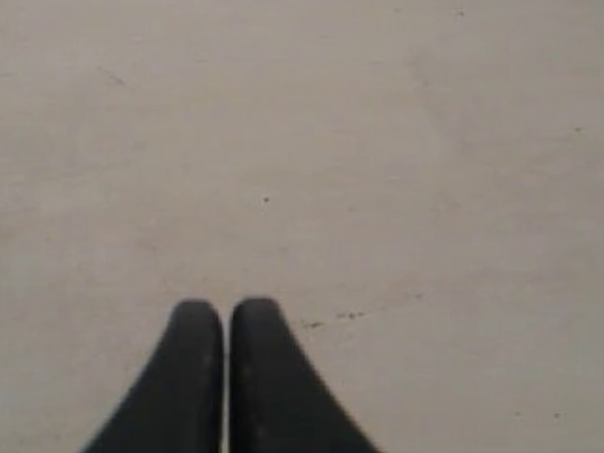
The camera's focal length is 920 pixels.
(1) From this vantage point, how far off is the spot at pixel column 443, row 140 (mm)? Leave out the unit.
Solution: 432
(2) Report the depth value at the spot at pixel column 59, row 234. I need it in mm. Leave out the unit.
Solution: 384
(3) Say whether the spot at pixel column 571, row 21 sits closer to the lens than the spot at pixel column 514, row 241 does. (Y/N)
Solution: N.
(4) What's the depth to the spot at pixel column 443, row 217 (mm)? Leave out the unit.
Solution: 393
